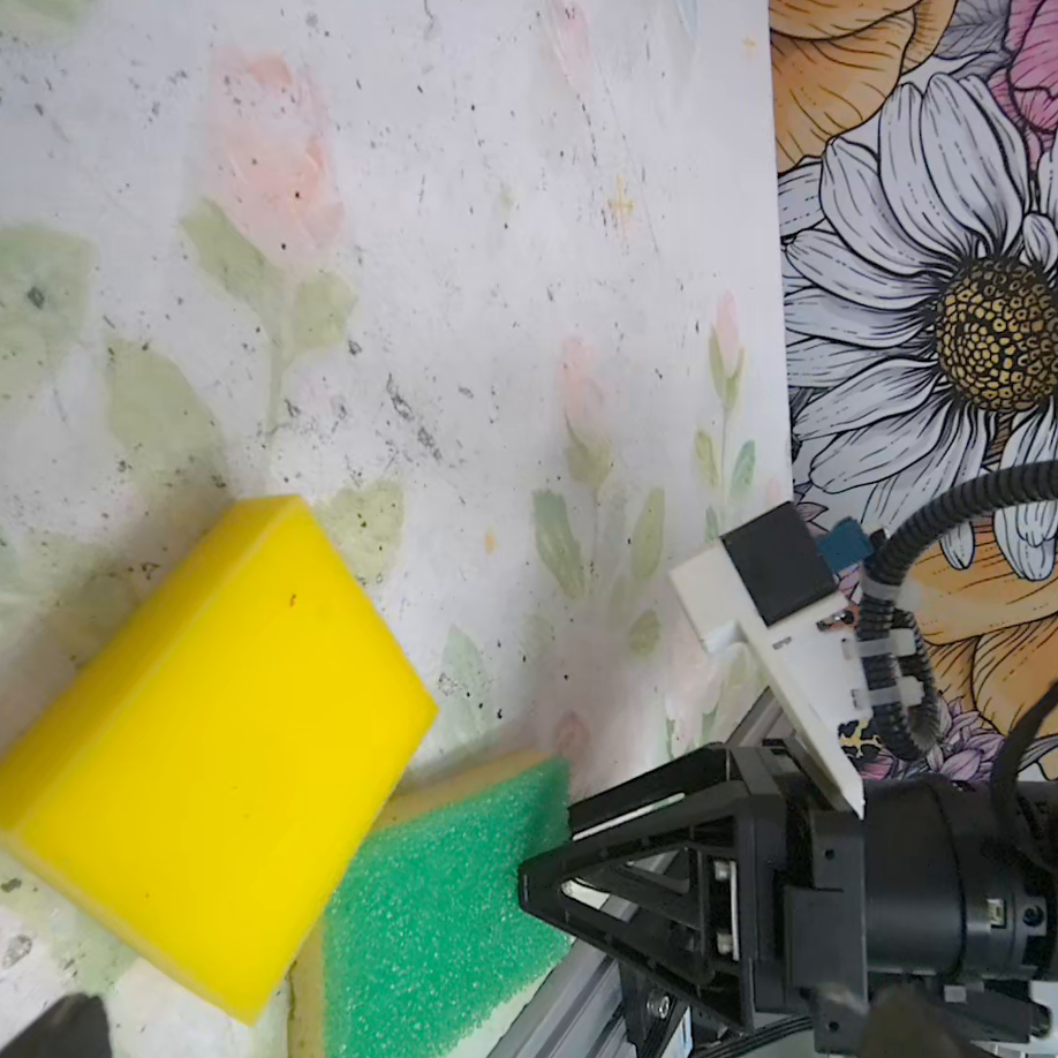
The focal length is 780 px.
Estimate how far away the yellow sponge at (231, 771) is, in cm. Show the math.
Real span ≈ 8.3 cm
Opposite edges: (99, 920), (375, 612)
Apparent span = √((375 − 99)² + (920 − 612)²) = 414 px
Depth = focal length × real span ÷ apparent span = 780 × 8.3 ÷ 414 = 15.6 cm
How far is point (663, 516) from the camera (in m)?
0.39
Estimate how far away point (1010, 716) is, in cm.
62.2
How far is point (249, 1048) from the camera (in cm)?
19.8
